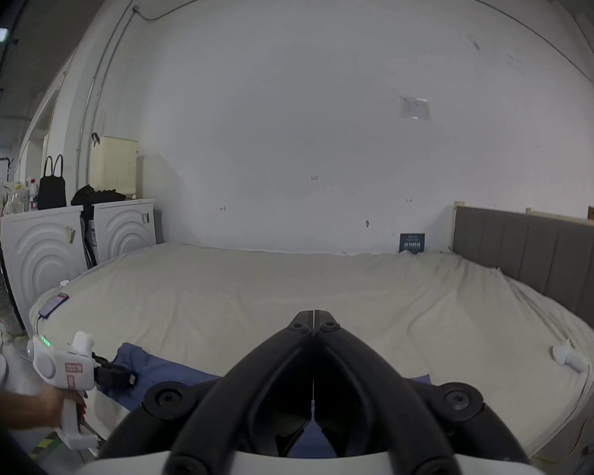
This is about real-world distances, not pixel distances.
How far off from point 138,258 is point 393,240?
1580 millimetres

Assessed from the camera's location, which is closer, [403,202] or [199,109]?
[403,202]

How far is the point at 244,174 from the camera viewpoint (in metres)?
1.374

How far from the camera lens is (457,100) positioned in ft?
3.271

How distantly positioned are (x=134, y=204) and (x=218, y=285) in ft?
3.459

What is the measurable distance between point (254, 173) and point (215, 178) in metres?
0.312

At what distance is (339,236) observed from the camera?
133.5 cm

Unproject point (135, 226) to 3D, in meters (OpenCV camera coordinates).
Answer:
(-1.172, -0.056, 1.239)

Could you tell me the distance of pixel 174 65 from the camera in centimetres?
130.9

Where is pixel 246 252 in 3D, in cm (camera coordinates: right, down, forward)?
(-30.6, 8.9, 124.0)

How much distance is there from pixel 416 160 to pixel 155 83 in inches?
94.98

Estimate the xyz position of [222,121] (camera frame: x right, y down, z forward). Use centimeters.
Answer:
(-56.1, -83.8, 133.2)

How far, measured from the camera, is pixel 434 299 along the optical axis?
58.9 cm

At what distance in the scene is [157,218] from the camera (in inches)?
62.39

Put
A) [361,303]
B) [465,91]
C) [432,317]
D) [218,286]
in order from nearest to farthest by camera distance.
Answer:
[432,317]
[361,303]
[218,286]
[465,91]

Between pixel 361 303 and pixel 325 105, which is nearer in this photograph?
pixel 361 303

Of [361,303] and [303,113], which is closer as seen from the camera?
[361,303]

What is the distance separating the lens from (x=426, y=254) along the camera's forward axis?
111.0 cm

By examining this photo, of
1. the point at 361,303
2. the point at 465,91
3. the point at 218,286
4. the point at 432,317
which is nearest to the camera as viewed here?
the point at 432,317

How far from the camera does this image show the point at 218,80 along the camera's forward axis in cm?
127.6

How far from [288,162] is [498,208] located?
1.610 meters

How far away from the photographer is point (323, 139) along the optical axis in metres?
1.243

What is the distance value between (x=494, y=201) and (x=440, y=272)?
95.9 cm
